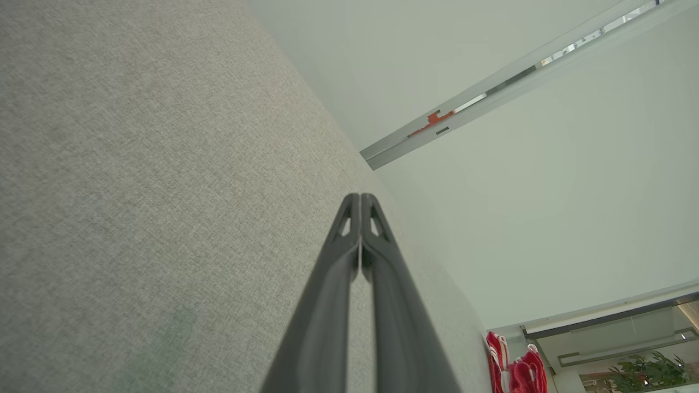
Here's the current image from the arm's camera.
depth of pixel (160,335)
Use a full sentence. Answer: From the lens, pixel (160,335) is about 13.7 cm away.
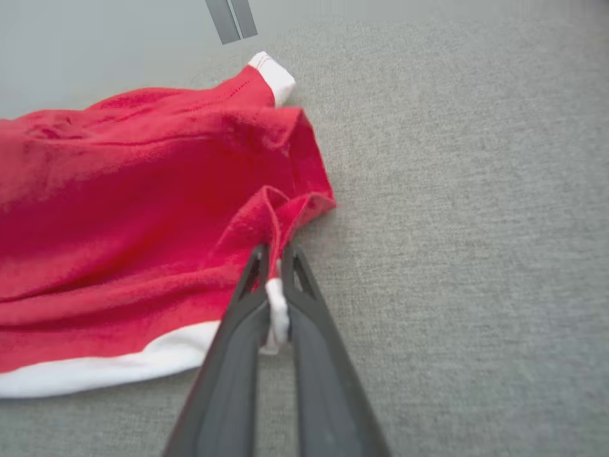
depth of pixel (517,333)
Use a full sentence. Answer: From the lens, pixel (517,333) is about 10.6 cm away.
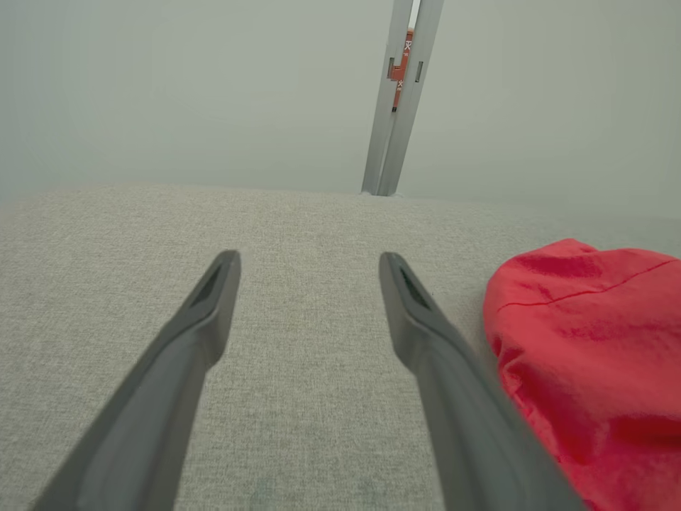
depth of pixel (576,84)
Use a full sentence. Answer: From the lens, pixel (576,84) is about 67.8 cm away.
